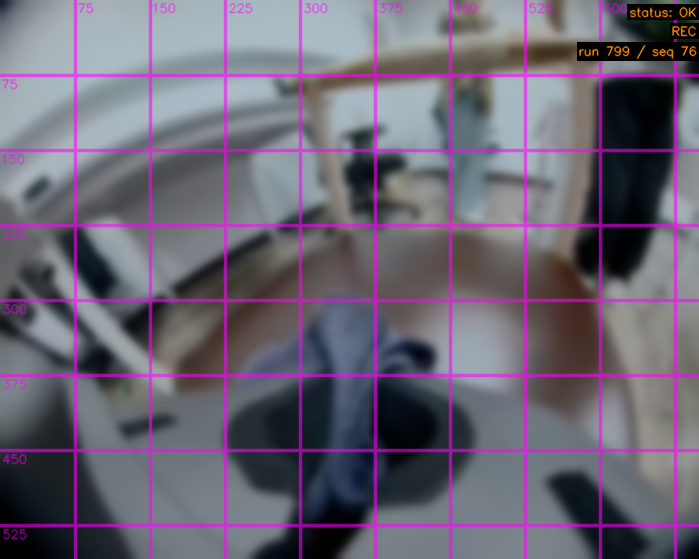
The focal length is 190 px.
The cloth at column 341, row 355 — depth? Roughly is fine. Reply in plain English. Measured from the camera, the cloth at column 341, row 355 is 9 centimetres away.
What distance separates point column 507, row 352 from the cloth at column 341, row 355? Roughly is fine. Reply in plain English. Measured point to point, point column 507, row 352 and the cloth at column 341, row 355 are 12 centimetres apart.
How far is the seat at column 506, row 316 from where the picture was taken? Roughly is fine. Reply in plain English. From the lens, the seat at column 506, row 316 is about 13 centimetres away.
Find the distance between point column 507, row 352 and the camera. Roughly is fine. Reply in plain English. Point column 507, row 352 sits 11 centimetres from the camera.
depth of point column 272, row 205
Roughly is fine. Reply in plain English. The picture puts point column 272, row 205 at a depth of 148 centimetres.
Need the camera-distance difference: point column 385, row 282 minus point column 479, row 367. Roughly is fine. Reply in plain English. Depth-wise, point column 385, row 282 exceeds point column 479, row 367 by 9 centimetres.
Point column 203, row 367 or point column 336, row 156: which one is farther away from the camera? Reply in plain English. Seen from the camera, of point column 203, row 367 and point column 336, row 156 the further one is point column 336, row 156.
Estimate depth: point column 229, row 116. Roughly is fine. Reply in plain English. The camera depth at point column 229, row 116 is 36 centimetres.
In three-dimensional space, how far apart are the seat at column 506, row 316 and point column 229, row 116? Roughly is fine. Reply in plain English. As the crow flies, the seat at column 506, row 316 to point column 229, row 116 is 68 centimetres.
